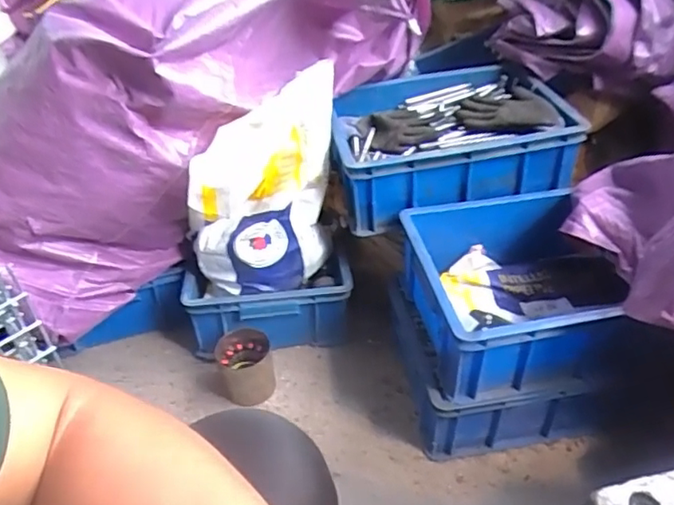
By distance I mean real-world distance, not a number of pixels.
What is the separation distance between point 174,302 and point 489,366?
58.0 centimetres

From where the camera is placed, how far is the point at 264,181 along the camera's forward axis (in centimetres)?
94.2

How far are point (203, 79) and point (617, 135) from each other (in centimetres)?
78.4

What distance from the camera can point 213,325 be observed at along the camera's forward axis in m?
1.027

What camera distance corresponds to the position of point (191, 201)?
82.9 centimetres

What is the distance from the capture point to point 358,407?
980 mm

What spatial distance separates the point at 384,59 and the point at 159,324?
63.6cm

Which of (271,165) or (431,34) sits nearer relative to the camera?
(271,165)

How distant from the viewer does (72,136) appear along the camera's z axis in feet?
2.700

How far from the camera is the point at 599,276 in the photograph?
3.114 ft

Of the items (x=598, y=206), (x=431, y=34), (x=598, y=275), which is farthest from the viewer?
(x=431, y=34)

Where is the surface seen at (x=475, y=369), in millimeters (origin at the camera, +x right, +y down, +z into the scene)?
(187, 158, 785)

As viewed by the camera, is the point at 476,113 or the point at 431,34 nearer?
the point at 476,113

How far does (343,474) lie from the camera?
0.884 m

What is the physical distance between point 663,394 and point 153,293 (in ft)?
2.754

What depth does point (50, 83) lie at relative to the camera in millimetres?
787

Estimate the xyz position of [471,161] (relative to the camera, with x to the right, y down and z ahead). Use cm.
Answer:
(21.2, -14.3, 91.4)

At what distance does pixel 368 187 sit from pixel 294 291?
22.5 cm

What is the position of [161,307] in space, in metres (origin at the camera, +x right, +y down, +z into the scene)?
(-0.322, 0.102, 1.068)

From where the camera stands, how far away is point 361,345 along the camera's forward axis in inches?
42.13

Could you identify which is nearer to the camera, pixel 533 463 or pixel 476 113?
pixel 533 463

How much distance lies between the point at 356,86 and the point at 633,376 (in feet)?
2.160

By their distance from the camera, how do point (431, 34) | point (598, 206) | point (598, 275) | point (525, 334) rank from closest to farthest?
point (525, 334), point (598, 206), point (598, 275), point (431, 34)
